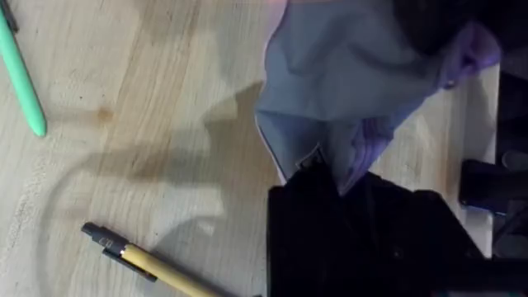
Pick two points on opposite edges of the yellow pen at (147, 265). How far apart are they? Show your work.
Physical size ≈ 1.4 cm
Endpoints: (143, 274), (153, 257)
Apparent size = √((153 - 143)² + (274 - 257)²) = 20 px
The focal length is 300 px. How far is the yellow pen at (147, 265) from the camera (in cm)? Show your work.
Depth = focal length × physical size / apparent size = 300 × 1.4 / 20 = 21.0 cm
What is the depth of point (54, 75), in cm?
22.8
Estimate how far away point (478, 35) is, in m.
0.09
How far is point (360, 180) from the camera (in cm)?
14.7
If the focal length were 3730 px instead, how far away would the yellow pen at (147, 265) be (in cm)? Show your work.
Depth = focal length × physical size / apparent size = 3730 × 1.4 / 20 = 261.1 cm
